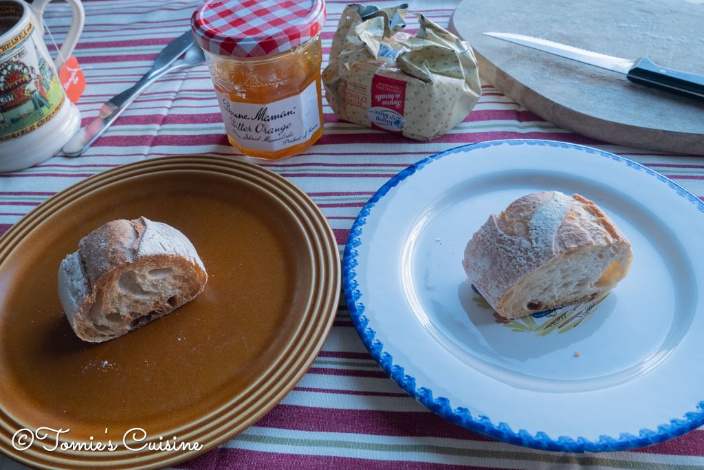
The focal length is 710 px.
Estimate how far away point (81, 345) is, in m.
0.397
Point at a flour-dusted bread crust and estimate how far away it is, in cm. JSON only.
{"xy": [546, 254], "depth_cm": 36.7}
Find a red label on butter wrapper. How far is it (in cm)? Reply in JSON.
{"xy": [387, 104], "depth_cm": 49.8}
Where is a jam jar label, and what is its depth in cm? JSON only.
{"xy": [271, 120], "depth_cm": 46.8}
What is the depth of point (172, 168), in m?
0.486
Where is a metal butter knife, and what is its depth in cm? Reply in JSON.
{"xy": [135, 91], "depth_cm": 57.3}
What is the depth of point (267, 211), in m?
0.456
